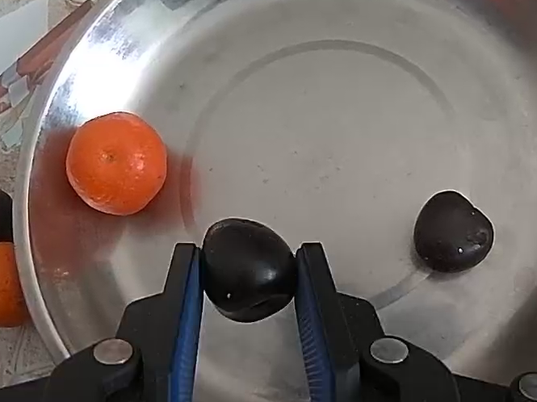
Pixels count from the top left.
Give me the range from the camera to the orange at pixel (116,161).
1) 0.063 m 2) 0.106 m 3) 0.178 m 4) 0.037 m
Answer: 3)
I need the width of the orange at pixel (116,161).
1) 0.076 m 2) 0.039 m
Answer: 2)
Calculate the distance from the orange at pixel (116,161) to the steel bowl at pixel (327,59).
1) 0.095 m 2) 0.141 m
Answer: 1)
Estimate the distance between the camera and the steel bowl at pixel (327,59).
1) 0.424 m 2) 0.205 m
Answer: 2)
